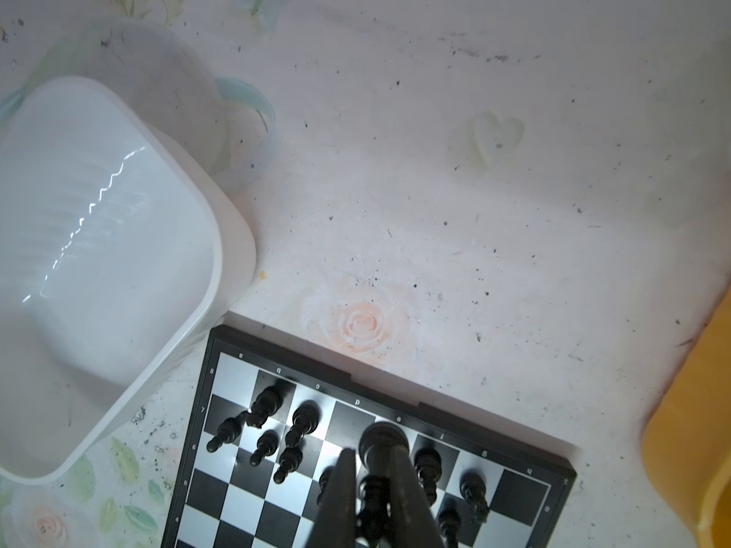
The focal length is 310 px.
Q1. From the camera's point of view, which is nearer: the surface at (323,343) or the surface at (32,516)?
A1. The surface at (323,343).

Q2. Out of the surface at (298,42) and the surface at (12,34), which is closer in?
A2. The surface at (298,42), by the look of it.

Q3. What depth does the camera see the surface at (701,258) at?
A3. About 19.6 cm.

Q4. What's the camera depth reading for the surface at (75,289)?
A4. Maybe 27.3 cm.

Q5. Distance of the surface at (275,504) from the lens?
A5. Roughly 23.7 cm from the viewpoint.

